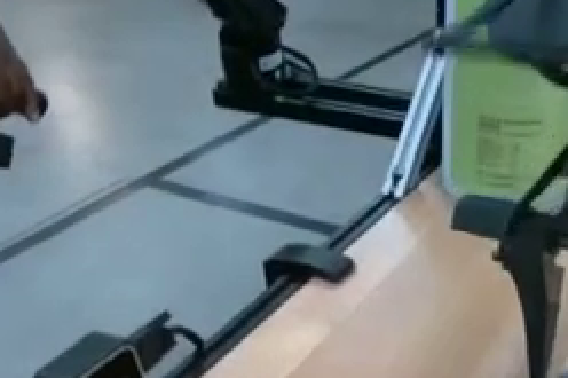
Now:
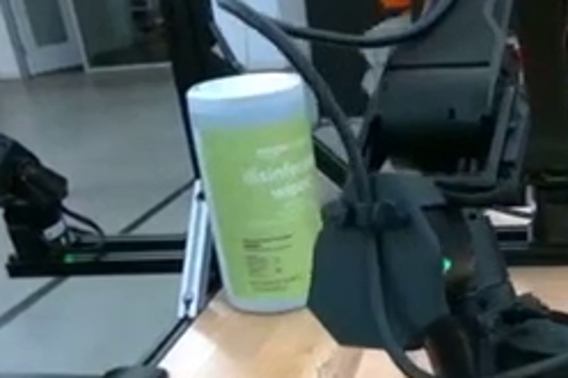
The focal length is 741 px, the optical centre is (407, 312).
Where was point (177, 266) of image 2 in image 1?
[393, 130]
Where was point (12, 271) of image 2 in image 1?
[218, 99]
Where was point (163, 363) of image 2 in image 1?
[351, 250]
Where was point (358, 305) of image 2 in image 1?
moved
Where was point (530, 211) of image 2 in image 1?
out of view
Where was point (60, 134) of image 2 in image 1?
out of view
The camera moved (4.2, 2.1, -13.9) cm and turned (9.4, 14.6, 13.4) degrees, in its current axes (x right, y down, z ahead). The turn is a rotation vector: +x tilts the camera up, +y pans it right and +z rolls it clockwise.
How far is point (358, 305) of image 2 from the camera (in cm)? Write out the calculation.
Match in image 1: it moved, so can't triangulate
Estimated depth ≈ 32.3 cm
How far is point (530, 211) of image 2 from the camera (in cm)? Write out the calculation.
Match in image 1: out of view, so can't triangulate
Estimated depth ≈ 80.6 cm
